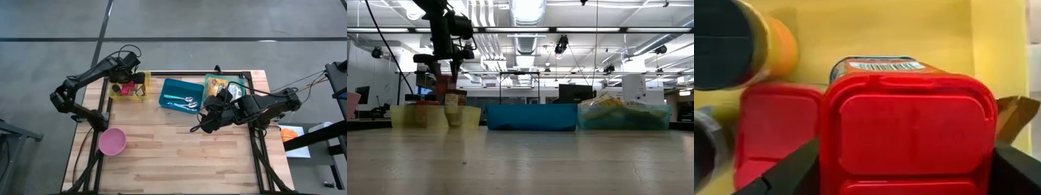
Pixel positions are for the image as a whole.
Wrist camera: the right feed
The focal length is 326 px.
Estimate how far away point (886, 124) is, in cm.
7.9
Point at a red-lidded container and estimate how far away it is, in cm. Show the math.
Position in the image: (907, 169)
Endpoints: (820, 169), (989, 169)
Span in pixels = 989 - 820 = 169 px
True span: about 4.3 cm
Distance from the camera = focal length * true span / span in pixels = 326 * 4.3 / 169 = 8.3 cm
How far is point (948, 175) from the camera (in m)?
0.083
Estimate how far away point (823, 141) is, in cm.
8.1
